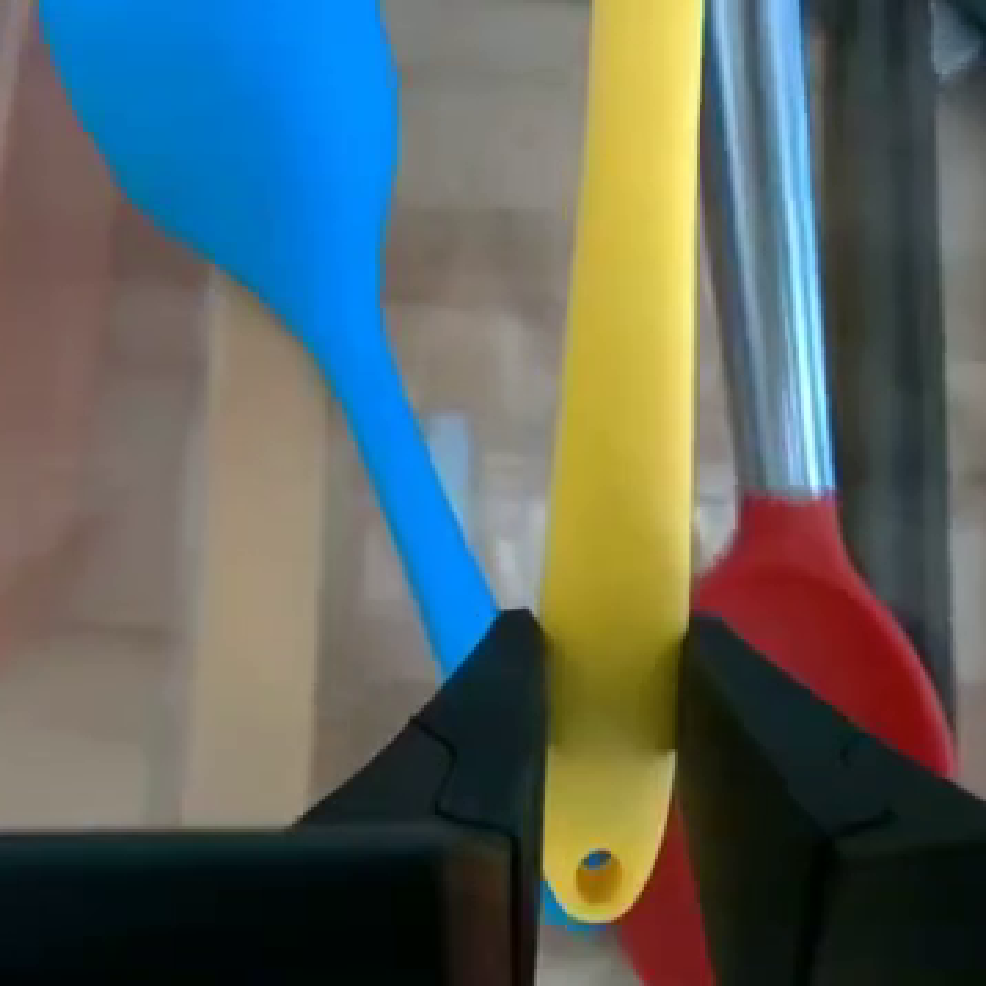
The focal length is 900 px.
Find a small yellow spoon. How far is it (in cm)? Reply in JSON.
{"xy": [632, 331], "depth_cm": 9.7}
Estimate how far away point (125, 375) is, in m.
0.202
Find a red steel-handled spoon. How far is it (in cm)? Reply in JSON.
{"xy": [813, 621], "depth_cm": 16.6}
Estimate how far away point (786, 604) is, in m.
0.167
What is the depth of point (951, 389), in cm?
22.3
